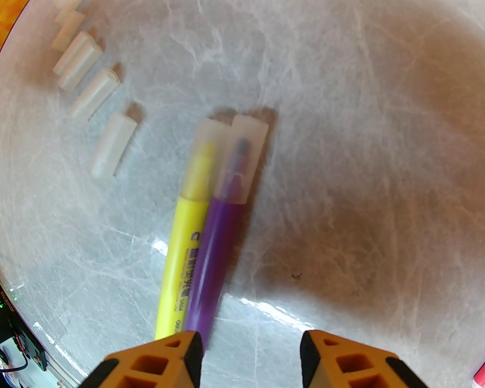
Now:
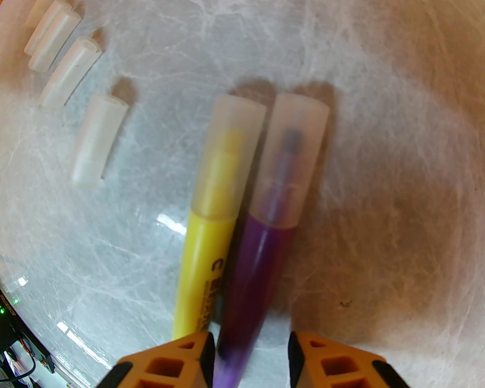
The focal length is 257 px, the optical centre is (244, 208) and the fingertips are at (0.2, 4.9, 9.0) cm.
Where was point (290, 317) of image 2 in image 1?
[253, 288]
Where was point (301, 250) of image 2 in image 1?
[258, 229]
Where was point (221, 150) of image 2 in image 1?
[201, 154]
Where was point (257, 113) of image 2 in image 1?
[225, 131]
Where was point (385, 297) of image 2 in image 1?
[330, 271]
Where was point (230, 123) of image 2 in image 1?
[208, 138]
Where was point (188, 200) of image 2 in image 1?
[178, 192]
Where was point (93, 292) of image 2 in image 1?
[96, 274]
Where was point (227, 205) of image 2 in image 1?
[203, 191]
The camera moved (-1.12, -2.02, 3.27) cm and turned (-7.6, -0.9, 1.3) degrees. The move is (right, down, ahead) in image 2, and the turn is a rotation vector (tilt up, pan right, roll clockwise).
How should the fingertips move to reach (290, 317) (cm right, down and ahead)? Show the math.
Match in image 1: (253, 288)
Lens distortion: too large to triangulate
Estimated depth ≈ 9.2 cm
Right of the camera ≈ 1.8 cm
Down from the camera ≈ 4.2 cm
Offset = (right, down, depth) − fingertips = (1.8, 4.2, 9.2) − (0.2, 4.9, 9.0) = (1.6, -0.7, 0.2) cm
Between the fingers? yes
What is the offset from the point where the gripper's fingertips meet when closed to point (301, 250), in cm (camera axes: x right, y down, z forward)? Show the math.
Match in image 1: (258, 229)
Lens distortion: small
Without the rotation = (258, 229) rotated by (7.6, 0.9, -1.3) degrees = (262, 194)
Disparity in y = 194 − 250 = -56 px
Pixels from centre = 194 − 208 = -14 px
Depth = (focal length × move down − pixels from centre × move ahead) ÷ disparity = (257 × (-2.02) − (-14) × 3.27) ÷ (-56) = (-519.14 − (-45.78)) ÷ (-56) = -473.36 ÷ (-56) = 8.5 cm
Right of the camera = (x − centre x) × depth ÷ focal length = (301 − 244) × 8.5 ÷ 257 = 1.9 cm
Down from the camera = (y − centre y) × depth ÷ focal length = (250 − 208) × 8.5 ÷ 257 = 1.4 cm
Offset = (right, down, depth) − fingertips = (1.9, 1.4, 8.5) − (0.2, 4.9, 9.0) = (1.7, -3.5, -0.5) cm
Between the fingers? no
